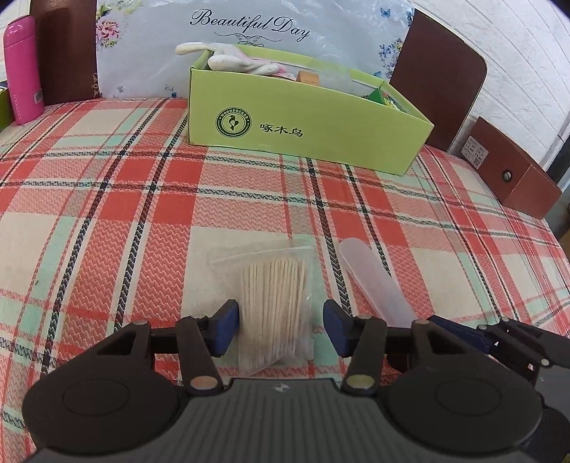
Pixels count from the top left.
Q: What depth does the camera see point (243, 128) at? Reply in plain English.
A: The camera is separated from point (243, 128) by 25.3 cm.
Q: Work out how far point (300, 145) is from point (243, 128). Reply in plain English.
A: A string stretched from point (300, 145) to point (243, 128) would measure 6.6 cm.
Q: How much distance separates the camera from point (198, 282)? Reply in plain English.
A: Point (198, 282) appears at a camera distance of 17.1 cm.
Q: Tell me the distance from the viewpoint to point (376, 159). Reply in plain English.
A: Measured from the camera, point (376, 159) is 30.0 cm away.
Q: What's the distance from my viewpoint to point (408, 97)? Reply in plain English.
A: Relative to the camera, point (408, 97) sits at a depth of 38.6 cm.
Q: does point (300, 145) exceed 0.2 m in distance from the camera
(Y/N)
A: Y
